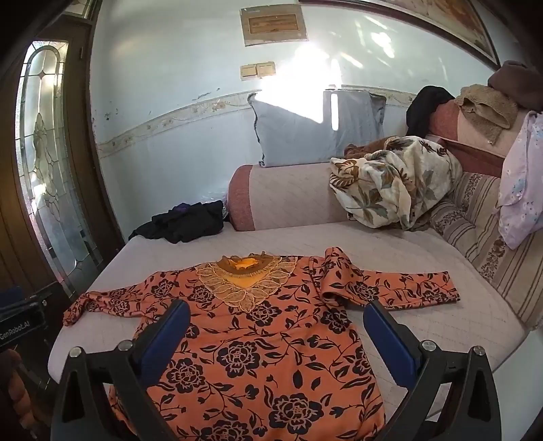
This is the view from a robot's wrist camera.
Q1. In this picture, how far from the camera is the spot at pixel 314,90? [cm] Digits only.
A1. 76

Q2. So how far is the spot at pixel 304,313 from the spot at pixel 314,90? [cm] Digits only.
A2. 89

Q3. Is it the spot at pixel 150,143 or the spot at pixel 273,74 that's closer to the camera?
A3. spot at pixel 273,74

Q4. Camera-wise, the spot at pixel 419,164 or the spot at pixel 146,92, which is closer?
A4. spot at pixel 419,164

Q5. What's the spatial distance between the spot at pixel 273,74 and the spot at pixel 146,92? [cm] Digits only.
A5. 70

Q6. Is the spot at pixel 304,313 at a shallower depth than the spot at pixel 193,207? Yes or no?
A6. Yes

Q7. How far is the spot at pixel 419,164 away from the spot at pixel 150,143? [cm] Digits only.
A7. 125

